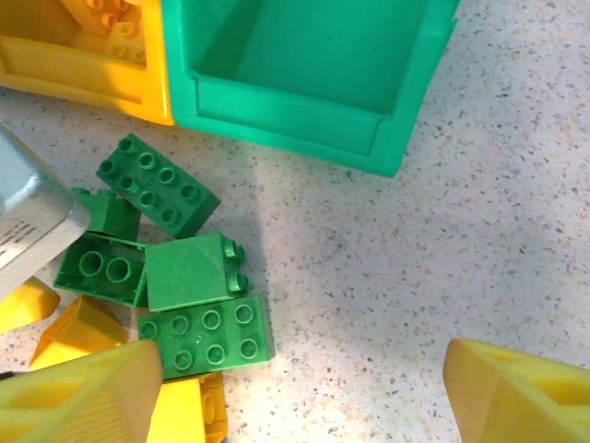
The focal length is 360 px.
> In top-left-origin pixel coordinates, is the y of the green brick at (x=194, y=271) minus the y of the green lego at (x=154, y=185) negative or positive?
positive
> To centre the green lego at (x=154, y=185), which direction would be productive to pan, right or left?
left
